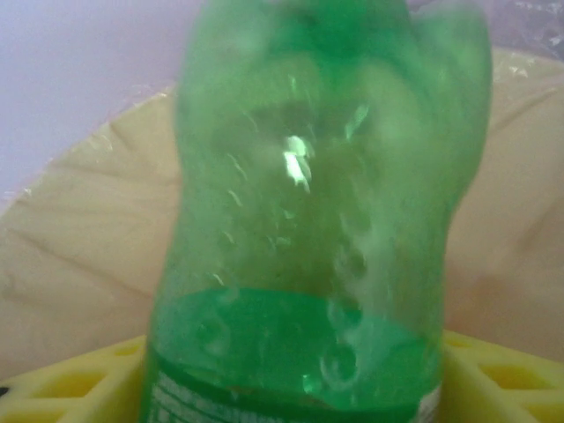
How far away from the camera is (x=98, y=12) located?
7.02 inches

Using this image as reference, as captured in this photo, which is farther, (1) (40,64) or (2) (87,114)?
(2) (87,114)

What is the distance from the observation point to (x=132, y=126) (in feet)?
0.49

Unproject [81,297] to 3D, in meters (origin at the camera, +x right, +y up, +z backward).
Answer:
(-0.093, -0.039, -0.156)

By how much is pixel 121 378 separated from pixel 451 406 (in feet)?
0.22

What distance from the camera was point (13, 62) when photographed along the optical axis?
7.31 inches

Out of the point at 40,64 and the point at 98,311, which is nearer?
the point at 98,311

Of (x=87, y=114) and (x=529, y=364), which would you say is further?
(x=87, y=114)

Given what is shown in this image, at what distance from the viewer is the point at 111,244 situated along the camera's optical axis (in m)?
0.17

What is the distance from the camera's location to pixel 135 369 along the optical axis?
0.07 metres

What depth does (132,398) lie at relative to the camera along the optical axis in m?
0.07

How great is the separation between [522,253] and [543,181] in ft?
0.16

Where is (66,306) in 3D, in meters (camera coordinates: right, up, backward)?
(-0.096, -0.041, -0.149)

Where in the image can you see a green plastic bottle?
[317,229]

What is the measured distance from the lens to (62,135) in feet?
0.74

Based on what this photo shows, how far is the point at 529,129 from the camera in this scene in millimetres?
138

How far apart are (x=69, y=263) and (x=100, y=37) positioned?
0.12 meters

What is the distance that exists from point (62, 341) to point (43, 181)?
0.07 meters
